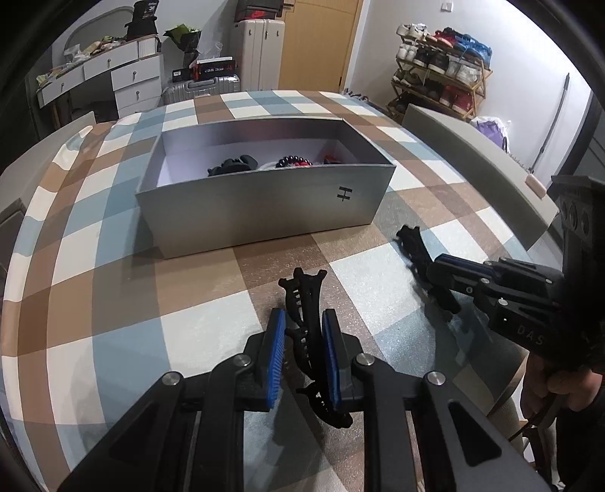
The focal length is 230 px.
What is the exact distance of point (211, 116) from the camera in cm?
33.2

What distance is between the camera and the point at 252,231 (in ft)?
0.546

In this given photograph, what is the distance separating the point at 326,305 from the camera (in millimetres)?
155

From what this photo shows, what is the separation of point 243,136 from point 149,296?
161 mm

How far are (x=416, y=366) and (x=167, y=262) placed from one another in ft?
0.642

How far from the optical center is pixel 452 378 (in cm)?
12.9

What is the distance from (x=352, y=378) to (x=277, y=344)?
0.033 m

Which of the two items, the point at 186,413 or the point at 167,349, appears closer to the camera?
the point at 186,413

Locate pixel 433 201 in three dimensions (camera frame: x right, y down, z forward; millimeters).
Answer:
(164, -73, 256)

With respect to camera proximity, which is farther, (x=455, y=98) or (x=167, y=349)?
(x=455, y=98)

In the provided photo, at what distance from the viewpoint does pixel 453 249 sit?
0.208 m

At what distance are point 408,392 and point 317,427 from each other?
0.070m

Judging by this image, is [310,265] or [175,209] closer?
[175,209]

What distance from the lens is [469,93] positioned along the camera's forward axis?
84.8 centimetres

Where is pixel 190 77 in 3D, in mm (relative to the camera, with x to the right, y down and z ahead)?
(-672, -1078, 948)

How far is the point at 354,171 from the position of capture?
151 millimetres

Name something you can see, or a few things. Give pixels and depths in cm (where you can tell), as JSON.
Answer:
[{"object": "grey open box", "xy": [265, 204], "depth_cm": 15.0}, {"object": "shoe rack", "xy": [442, 72]}, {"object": "white dresser", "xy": [114, 76]}]

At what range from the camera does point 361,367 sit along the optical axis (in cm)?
7.4
